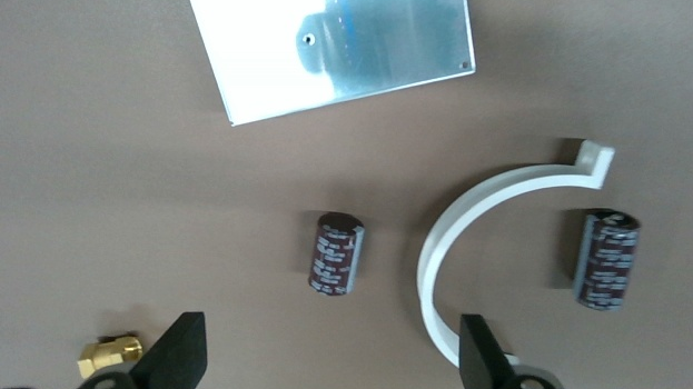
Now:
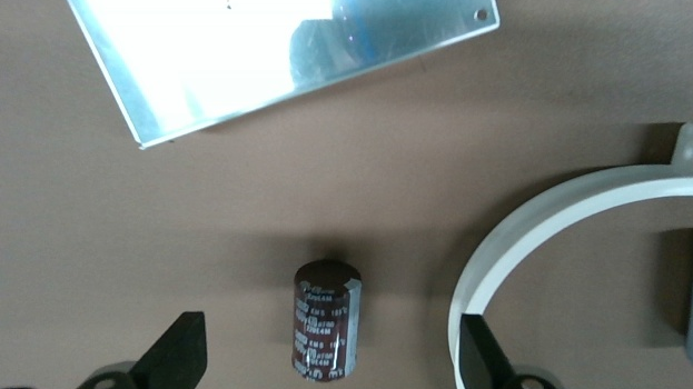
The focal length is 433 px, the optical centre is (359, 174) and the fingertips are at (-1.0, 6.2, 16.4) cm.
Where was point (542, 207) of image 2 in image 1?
[489, 187]
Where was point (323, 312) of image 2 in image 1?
[338, 246]
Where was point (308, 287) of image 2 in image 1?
[329, 229]
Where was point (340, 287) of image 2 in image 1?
[351, 230]
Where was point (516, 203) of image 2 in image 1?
[473, 183]
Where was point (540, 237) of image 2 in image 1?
[485, 205]
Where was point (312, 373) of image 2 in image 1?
[324, 289]
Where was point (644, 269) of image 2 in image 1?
[551, 233]
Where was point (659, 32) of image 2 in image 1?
[575, 79]
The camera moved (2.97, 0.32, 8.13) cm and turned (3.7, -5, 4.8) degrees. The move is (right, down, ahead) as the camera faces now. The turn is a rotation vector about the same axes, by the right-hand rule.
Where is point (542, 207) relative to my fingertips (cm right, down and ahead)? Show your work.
In image 1: (489, 187)
Lens distortion: small
Without the rotation = (489, 187) rotated by (-3.7, 5, -4.8) degrees = (534, 203)
Parallax in x = 534 - 542 = -8 px, too small to triangulate
Estimated depth ≈ 18.1 cm
Right of the camera = (x - centre x) × depth / focal length = (542 - 359) × 18.1 / 433 = 7.6 cm
Down from the camera = (y - centre y) × depth / focal length = (207 - 174) × 18.1 / 433 = 1.4 cm
From the fingertips = (right, down, depth) - fingertips = (7.6, 1.4, 18.1) - (-1.0, 6.2, 16.4) = (8.6, -4.8, 1.7) cm
Would closing now pinch that exact spot? no
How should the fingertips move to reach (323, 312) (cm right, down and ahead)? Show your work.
In image 1: (338, 246)
Lens distortion: small
Without the rotation = (338, 246) rotated by (-3.7, 5, -4.8) degrees = (383, 275)
Parallax in x = 383 - 323 = 60 px
Pixels from centre = 383 - 359 = 24 px
Depth = (focal length × move right - pixels from centre × move ahead) / parallax = (433 × 2.97 - 24 × 8.13) / 60 = (1286.01 - 195.12) / 60 = 1090.89 / 60 = 18.2 cm
Right of the camera = (x - centre x) × depth / focal length = (323 - 359) × 18.2 / 433 = -1.5 cm
Down from the camera = (y - centre y) × depth / focal length = (312 - 174) × 18.2 / 433 = 5.8 cm
From the fingertips = (right, down, depth) - fingertips = (-1.5, 5.8, 18.2) - (-1.0, 6.2, 16.4) = (-0.5, -0.4, 1.8) cm
Would closing now pinch that exact spot? no
